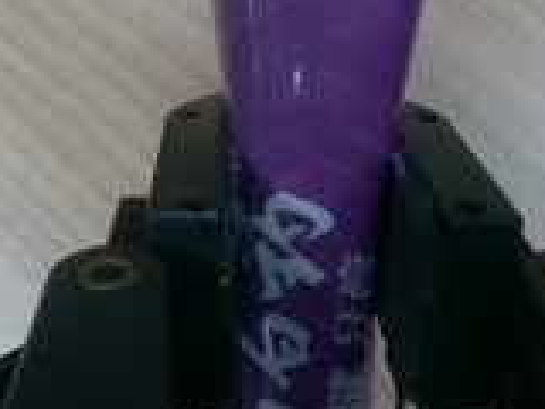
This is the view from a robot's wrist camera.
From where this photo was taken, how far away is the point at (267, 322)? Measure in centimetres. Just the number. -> 9.1
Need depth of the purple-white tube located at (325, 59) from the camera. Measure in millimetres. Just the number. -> 79
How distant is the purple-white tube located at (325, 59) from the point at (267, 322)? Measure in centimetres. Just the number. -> 3.3
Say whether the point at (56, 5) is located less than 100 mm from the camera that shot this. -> No
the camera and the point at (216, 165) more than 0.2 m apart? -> No
